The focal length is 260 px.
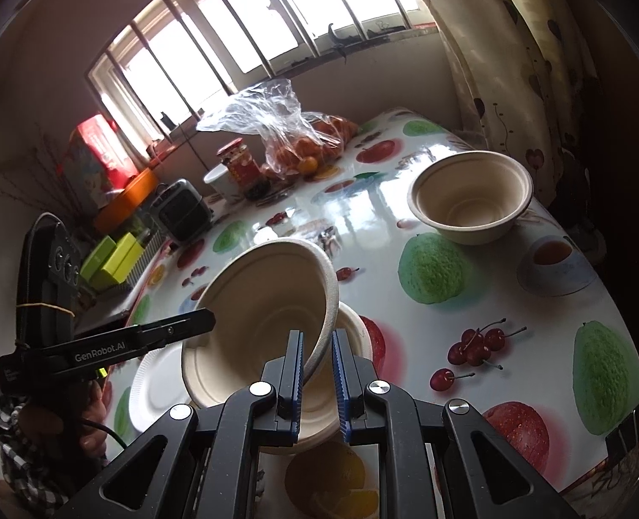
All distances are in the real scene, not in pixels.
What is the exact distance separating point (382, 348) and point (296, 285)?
0.089m

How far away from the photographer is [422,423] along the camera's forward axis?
0.209 feet

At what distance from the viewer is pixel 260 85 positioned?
491mm

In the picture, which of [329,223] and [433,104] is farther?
[433,104]

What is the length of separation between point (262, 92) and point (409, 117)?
33.5 cm

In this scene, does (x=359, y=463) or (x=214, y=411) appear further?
(x=359, y=463)

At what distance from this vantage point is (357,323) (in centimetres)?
15.9

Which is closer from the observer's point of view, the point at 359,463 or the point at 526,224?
the point at 359,463

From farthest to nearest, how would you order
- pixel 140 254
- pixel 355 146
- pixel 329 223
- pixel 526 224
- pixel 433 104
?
pixel 140 254, pixel 433 104, pixel 355 146, pixel 329 223, pixel 526 224

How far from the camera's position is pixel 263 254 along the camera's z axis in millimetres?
197

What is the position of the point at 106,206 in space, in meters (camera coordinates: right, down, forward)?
(-0.713, -0.187, 0.643)

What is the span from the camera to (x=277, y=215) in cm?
44.8

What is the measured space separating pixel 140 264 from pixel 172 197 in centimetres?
28.0

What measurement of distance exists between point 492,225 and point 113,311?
852 mm

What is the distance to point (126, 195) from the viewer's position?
0.643 meters

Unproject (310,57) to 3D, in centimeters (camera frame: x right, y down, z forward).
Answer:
(-2.1, -57.6, 57.3)

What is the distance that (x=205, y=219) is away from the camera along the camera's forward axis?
0.568 m

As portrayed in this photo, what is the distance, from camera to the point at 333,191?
16.72 inches

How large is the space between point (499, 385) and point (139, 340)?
237 millimetres

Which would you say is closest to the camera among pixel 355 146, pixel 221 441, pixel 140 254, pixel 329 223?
pixel 221 441

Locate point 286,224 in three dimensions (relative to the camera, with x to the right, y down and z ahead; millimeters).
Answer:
(-52, -56, 413)

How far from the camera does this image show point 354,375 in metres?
0.086

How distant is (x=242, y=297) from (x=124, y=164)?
86.8cm
